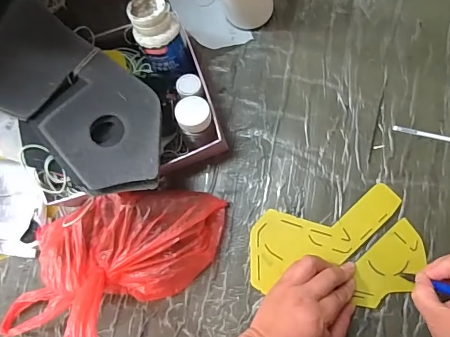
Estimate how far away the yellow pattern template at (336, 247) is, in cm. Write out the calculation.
Edges: (248, 248), (425, 248)
Physical span ~ 20.5 cm
Span in the image = 425 - 248 = 177 px
Focal length ~ 390 px
Depth = focal length * physical span / span in the image = 390 * 20.5 / 177 = 45.2 cm
